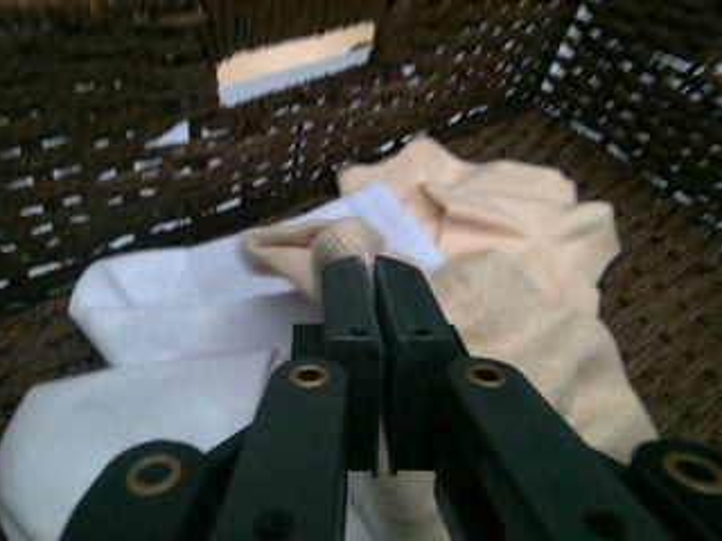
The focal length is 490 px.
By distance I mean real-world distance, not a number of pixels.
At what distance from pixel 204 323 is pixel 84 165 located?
71 mm

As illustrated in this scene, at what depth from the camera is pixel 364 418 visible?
0.267 feet

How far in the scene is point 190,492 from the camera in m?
0.053

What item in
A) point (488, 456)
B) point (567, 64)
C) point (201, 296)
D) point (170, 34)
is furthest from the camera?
point (567, 64)

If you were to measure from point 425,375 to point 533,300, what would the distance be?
0.144m

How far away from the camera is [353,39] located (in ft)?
0.755

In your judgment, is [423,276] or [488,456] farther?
[423,276]

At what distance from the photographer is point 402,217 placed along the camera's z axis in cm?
22.6

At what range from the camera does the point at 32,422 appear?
148 millimetres

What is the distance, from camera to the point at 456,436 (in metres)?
0.070

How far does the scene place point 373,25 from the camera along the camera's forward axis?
0.710 ft

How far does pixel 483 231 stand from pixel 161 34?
0.155 meters

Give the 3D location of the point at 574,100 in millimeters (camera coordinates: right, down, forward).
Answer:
(131, -105, 314)

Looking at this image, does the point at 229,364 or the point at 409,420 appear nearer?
the point at 409,420

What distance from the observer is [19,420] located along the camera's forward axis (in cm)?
15.0

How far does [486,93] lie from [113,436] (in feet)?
0.870

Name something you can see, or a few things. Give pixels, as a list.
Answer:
- beige sock (335,242)

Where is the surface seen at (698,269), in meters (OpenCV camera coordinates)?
(0.174, -0.001, 0.269)
